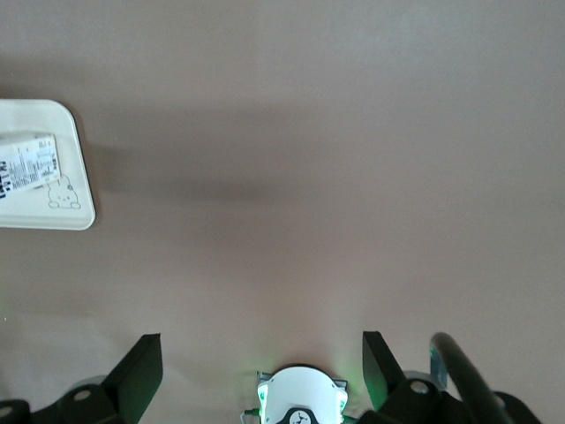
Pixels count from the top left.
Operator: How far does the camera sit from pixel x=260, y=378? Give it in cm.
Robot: 71.8cm
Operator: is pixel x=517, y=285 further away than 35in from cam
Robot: No
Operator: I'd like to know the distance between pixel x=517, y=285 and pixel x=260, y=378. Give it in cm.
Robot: 52.1cm
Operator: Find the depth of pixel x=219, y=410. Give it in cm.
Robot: 77.7cm
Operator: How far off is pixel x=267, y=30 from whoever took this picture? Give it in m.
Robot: 0.465m
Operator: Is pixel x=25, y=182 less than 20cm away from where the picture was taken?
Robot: No
